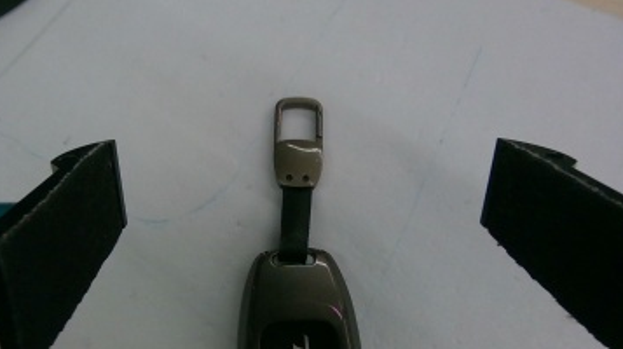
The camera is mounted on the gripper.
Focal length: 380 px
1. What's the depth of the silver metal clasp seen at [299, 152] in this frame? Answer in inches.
That's 6.2 in.
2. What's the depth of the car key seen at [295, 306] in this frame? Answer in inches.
That's 5.0 in.
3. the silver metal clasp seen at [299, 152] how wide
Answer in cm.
Looks like 2.0 cm.
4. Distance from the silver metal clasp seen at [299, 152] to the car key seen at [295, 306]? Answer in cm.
They're about 6.0 cm apart.
